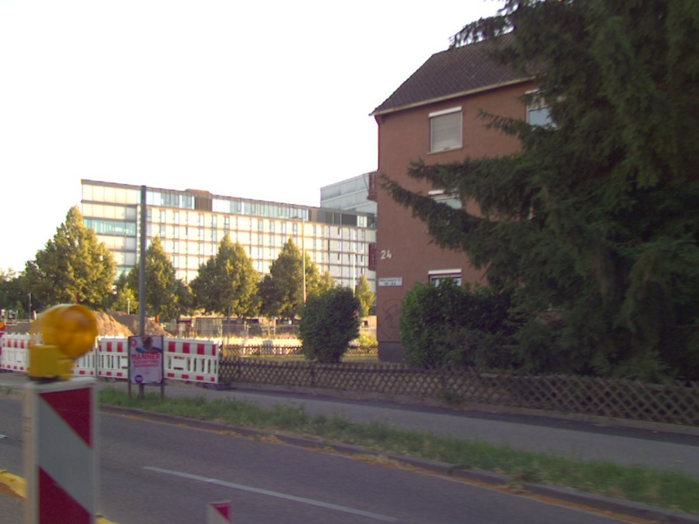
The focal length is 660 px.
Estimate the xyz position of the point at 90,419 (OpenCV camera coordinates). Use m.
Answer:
(-4.31, 2.54, 10.44)

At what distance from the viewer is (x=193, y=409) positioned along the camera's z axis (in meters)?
11.0

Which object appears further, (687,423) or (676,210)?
(676,210)

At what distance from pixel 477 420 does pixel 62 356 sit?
1133 cm

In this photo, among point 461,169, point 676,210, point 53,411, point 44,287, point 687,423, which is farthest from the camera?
point 44,287

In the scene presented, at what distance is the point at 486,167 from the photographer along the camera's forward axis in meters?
15.2

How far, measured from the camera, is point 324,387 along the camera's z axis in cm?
1427

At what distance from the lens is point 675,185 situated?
12.1 metres

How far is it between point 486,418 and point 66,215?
237ft

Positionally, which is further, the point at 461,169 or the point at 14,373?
the point at 14,373

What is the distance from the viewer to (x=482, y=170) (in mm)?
15217

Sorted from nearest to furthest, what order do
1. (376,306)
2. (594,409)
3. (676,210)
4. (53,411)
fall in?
1. (594,409)
2. (53,411)
3. (676,210)
4. (376,306)

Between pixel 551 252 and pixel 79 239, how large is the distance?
2730 inches

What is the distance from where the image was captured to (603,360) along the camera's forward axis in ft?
36.1

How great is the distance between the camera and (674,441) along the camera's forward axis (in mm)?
8831

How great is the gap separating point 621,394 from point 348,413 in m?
4.13

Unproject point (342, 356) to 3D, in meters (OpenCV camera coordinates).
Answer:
(-0.30, 3.13, 22.42)

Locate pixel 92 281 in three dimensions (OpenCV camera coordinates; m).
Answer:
(-28.21, 2.02, 69.81)

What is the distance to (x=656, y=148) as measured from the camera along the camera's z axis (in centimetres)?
1152

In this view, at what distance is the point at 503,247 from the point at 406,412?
168 inches

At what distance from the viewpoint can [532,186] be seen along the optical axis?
13.1 m

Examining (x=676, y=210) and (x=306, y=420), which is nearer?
(x=306, y=420)

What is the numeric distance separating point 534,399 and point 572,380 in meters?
1.24
